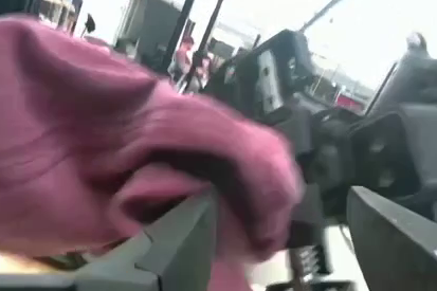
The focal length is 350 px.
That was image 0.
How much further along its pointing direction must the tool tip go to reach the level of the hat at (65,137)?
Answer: It's 16 millimeters.
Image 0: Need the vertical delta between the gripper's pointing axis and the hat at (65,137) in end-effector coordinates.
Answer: Nudge it 17 millimeters up.
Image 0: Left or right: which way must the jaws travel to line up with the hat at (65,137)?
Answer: Left, that's it.
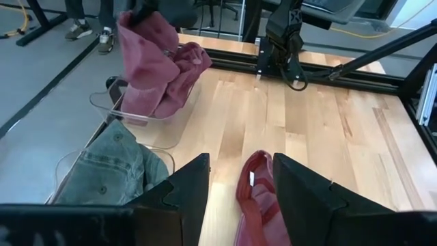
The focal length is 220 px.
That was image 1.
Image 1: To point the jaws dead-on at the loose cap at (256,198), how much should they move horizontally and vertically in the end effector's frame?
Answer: Shift 53 millimeters right and 202 millimeters down.
